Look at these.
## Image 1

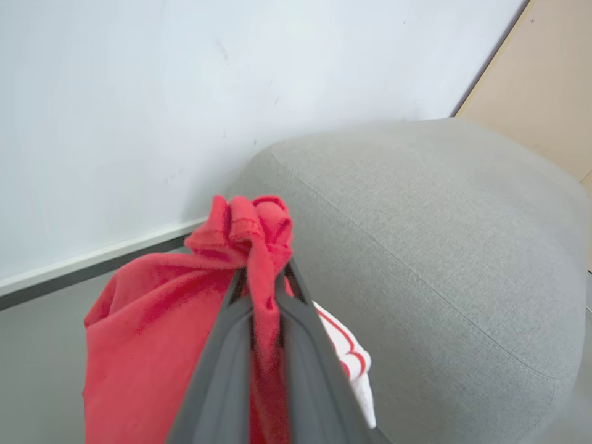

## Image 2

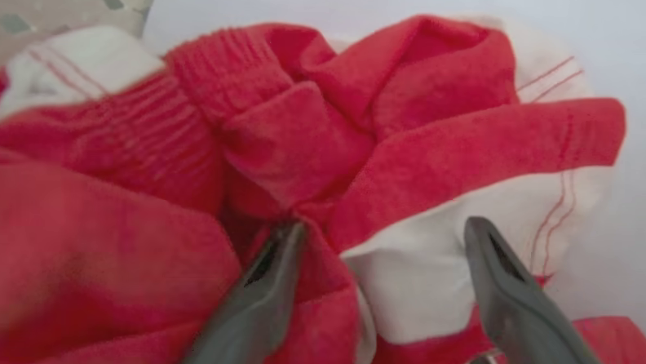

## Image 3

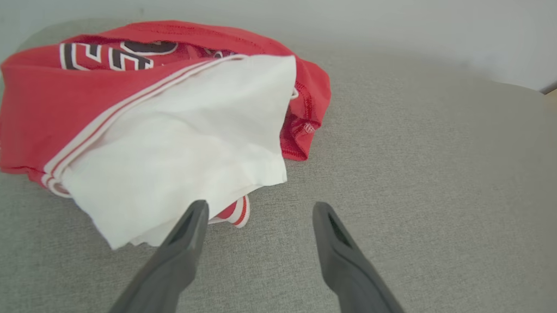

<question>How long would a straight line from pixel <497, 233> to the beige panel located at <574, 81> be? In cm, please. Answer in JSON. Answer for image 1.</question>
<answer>{"result_cm": 112.6}</answer>
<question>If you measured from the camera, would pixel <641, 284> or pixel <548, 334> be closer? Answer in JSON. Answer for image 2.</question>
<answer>{"result": "pixel <548, 334>"}</answer>
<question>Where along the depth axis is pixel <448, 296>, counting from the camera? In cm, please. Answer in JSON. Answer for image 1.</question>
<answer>{"result_cm": 37.8}</answer>
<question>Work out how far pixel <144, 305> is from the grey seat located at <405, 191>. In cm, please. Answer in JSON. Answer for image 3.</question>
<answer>{"result_cm": 25.9}</answer>
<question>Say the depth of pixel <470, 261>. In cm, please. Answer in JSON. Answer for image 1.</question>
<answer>{"result_cm": 41.1}</answer>
